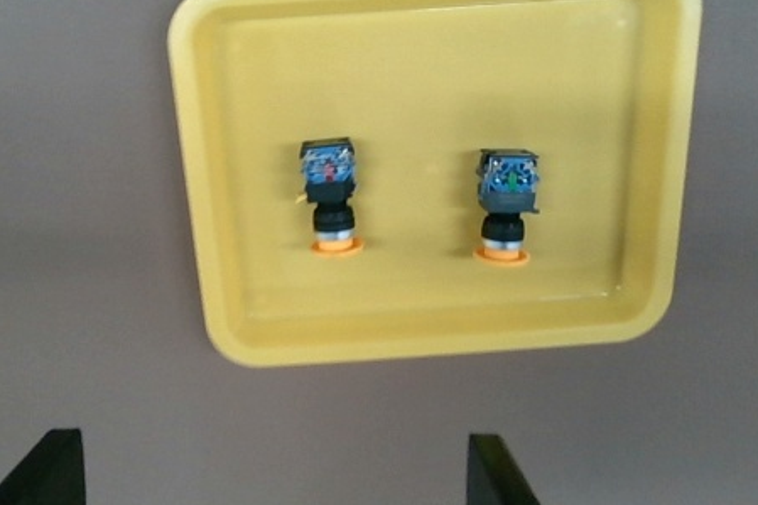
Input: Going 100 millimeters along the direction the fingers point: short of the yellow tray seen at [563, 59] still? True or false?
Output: True
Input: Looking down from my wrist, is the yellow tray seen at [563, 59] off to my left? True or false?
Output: False
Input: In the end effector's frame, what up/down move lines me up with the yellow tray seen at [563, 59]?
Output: 128 millimeters up
